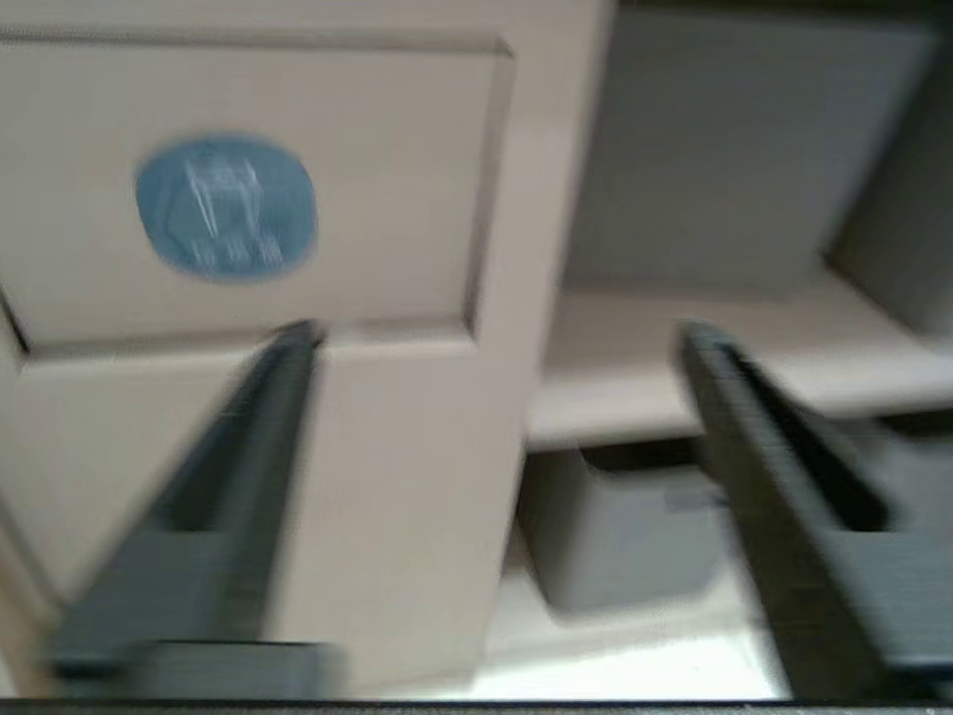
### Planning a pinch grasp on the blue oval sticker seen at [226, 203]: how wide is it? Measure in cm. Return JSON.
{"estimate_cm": 9.9}

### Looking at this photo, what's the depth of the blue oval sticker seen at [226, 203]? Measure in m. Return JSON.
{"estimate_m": 0.376}

